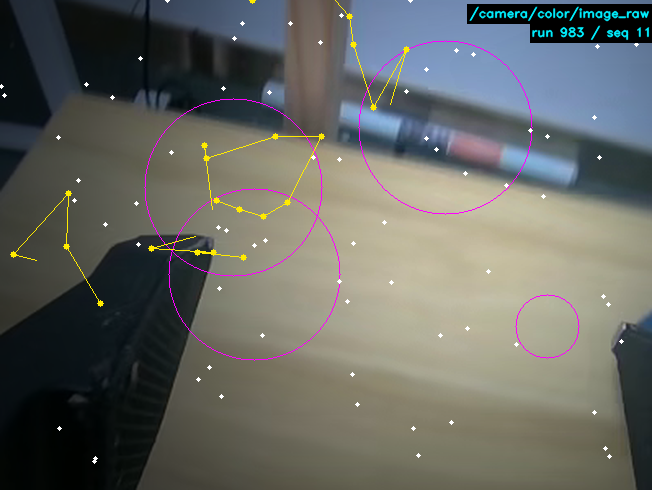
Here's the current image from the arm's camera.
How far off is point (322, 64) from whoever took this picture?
Around 286 millimetres.
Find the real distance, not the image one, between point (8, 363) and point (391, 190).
Around 244 millimetres.
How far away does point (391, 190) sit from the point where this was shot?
Around 297 millimetres.
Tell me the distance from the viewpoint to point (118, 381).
Around 63 millimetres.
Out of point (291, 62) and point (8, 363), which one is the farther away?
Point (291, 62).
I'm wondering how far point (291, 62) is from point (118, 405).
Around 242 millimetres.
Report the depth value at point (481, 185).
Around 297 millimetres.
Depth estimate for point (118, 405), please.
Around 64 millimetres.
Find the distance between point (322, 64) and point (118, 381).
Around 242 millimetres.
